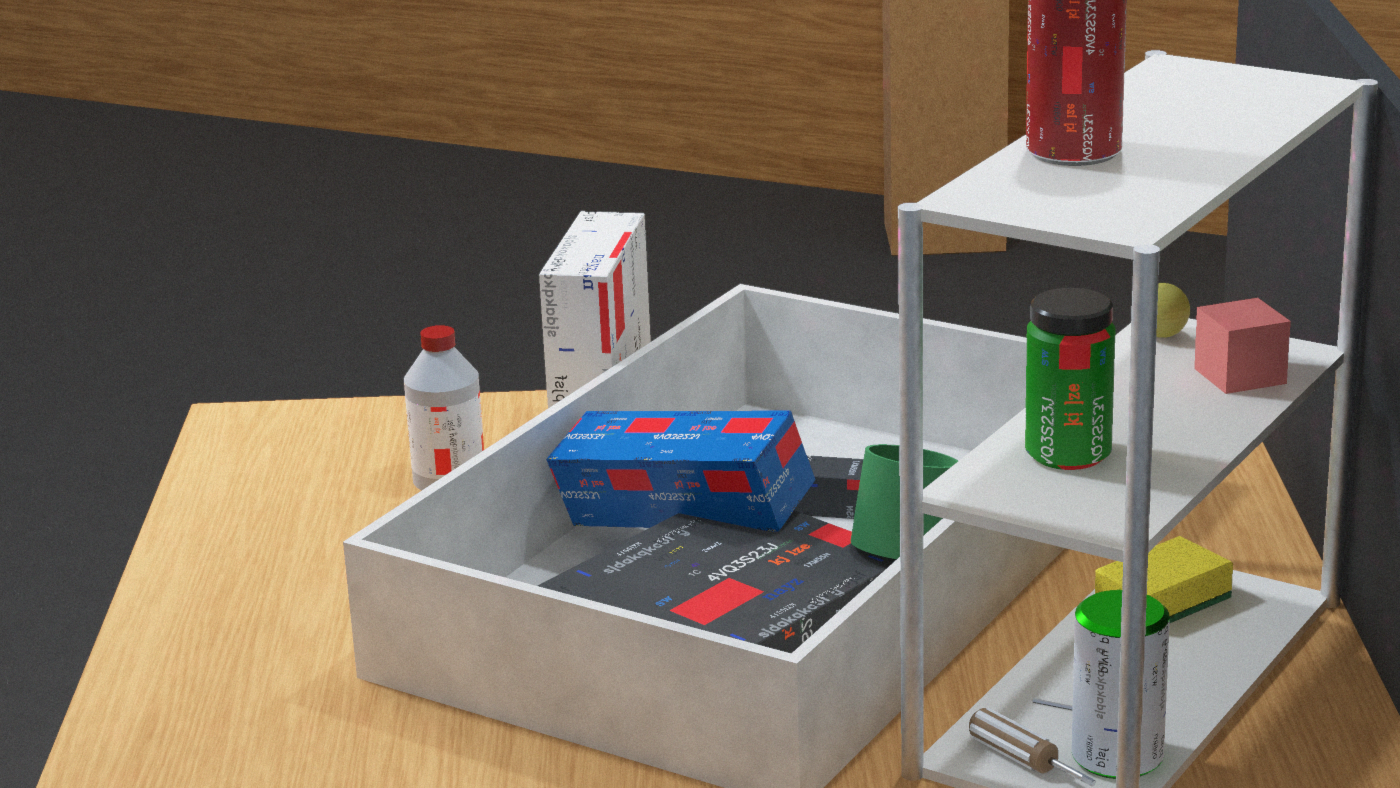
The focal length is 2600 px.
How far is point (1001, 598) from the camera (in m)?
2.101
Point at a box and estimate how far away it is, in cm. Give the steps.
Pixel: (682, 468)
Endpoints: (551, 471), (811, 471)
Apparent span = 811 − 551 = 260 px
Real span ≈ 22.1 cm
Depth = focal length × real span / apparent span = 2600 × 22.1 / 260 = 221.0 cm
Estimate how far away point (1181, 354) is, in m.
2.010
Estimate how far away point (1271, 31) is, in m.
2.277
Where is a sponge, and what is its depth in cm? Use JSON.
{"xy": [1178, 577], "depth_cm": 206.0}
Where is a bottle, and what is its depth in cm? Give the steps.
Pixel: (441, 408)
Endpoints: (406, 409), (480, 403)
Apparent span = √((480 − 406)² + (409 − 403)²) = 74 px
Real span ≈ 6.6 cm
Depth = focal length × real span / apparent span = 2600 × 6.6 / 74 = 231.9 cm
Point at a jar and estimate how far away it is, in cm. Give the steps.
Pixel: (1070, 378)
Endpoints: (1067, 469), (1072, 288)
Apparent span = √((1072 − 1067)² + (469 − 288)²) = 181 px
Real span ≈ 12.7 cm
Depth = focal length × real span / apparent span = 2600 × 12.7 / 181 = 182.4 cm
